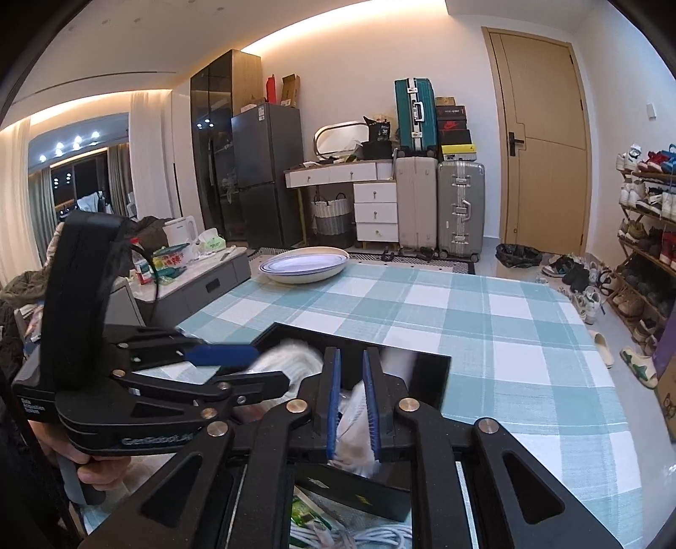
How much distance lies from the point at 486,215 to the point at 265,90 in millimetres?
2641

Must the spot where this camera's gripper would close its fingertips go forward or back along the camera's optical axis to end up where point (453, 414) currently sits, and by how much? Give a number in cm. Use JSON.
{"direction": "forward", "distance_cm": 9.3}

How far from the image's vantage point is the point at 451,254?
182.4 cm

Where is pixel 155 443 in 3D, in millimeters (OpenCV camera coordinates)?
(-82, 63, 71)

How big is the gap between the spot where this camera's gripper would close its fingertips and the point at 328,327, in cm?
25.6

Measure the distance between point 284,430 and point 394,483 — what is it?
8.6 cm

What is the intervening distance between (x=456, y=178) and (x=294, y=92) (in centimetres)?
188.0

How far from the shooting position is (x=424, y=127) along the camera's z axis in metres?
1.539

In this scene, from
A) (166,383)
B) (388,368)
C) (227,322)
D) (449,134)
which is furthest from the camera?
(449,134)

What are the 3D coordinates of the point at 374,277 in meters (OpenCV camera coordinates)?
(0.050, -0.032, 0.538)

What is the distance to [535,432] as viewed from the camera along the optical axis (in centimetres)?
17.6

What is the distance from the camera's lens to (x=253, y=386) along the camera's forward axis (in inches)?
5.41

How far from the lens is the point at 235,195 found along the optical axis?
246.2 centimetres

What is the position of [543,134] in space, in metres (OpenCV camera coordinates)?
(1.648, -1.351, 1.436)

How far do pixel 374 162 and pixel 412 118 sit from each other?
461 millimetres

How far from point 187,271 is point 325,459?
46.40 inches

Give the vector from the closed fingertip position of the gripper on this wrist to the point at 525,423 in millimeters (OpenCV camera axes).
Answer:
(173, 93, 61)

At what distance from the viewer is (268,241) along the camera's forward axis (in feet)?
8.047

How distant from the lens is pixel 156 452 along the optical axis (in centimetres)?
7.1

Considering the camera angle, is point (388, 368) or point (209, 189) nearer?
point (388, 368)

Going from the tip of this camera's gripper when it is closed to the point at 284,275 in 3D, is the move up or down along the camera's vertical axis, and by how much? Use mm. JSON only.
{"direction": "up", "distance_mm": 69}

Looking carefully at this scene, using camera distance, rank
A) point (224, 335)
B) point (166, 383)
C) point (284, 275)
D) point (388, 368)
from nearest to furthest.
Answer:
point (166, 383) → point (388, 368) → point (224, 335) → point (284, 275)

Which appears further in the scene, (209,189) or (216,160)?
(209,189)

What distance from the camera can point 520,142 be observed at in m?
1.578

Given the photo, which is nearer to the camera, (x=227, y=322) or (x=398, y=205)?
(x=227, y=322)

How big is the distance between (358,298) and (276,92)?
2817 mm

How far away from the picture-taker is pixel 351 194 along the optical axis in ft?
7.605
